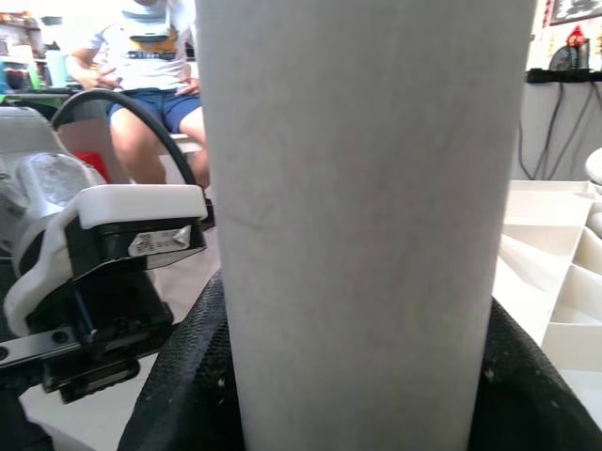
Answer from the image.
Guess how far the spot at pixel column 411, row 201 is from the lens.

54 mm

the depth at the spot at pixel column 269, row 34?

55 mm

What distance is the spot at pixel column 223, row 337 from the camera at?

62 mm

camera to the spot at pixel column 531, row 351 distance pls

62 mm

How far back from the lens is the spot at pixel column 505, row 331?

65 mm

